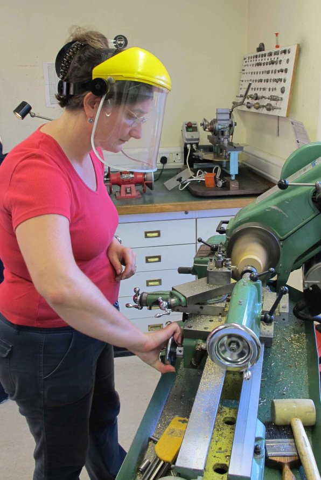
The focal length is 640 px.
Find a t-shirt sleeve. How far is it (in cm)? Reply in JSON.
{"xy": [37, 190], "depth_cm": 140.4}
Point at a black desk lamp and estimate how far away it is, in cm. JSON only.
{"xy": [26, 111], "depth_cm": 253.7}
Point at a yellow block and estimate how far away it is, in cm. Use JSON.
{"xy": [171, 440], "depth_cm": 135.3}
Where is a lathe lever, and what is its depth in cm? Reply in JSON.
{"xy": [270, 314], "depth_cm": 158.6}
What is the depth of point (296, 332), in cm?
174.8
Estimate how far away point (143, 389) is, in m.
2.91
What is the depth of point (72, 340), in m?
1.67
